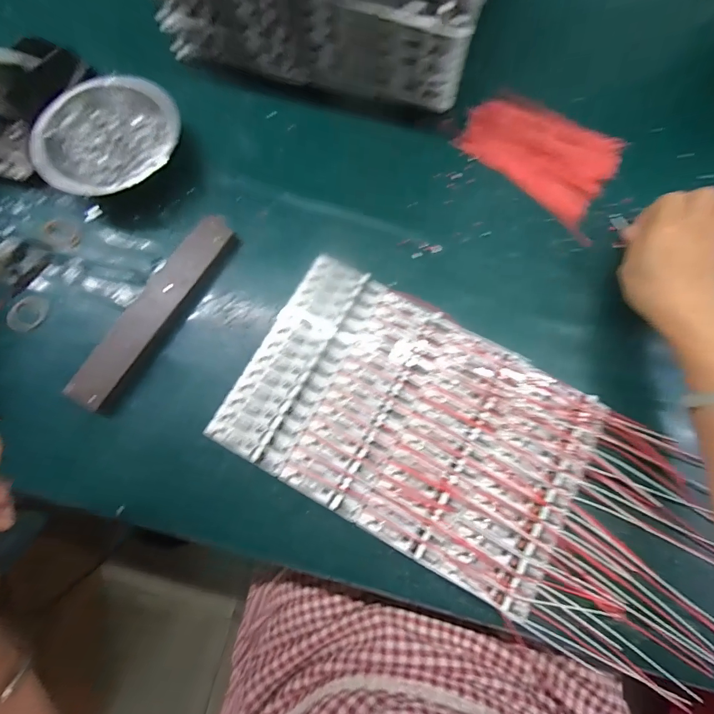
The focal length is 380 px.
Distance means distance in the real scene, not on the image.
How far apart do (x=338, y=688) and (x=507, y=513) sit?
205 millimetres

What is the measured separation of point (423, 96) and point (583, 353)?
0.301m

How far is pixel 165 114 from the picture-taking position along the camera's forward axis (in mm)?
355

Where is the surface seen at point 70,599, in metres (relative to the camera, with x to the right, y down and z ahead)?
(-0.652, 0.551, 0.863)

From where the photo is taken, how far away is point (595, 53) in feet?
1.736

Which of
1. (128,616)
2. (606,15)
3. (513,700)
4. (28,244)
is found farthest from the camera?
(128,616)

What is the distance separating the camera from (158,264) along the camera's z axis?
35.8cm

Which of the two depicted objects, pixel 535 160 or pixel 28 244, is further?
pixel 535 160

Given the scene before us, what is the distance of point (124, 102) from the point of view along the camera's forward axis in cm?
37.4

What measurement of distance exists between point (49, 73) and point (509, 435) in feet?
1.811

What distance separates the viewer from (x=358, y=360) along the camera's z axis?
0.343 metres

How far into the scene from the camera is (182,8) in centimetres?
36.8

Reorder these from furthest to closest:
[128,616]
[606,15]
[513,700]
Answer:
[128,616]
[606,15]
[513,700]

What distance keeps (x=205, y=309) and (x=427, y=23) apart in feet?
1.004

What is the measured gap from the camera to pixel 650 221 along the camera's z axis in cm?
33.6

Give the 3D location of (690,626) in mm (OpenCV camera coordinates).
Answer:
(262, 212, 298)

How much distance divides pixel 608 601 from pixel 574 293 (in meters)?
0.268

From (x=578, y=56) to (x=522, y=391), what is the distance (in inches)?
20.64

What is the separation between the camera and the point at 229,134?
39.6cm

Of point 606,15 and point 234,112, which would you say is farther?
point 606,15

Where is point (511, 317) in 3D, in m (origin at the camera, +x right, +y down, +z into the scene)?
(0.161, -0.041, 0.394)

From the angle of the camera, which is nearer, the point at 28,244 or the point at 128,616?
the point at 28,244

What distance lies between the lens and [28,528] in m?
0.239
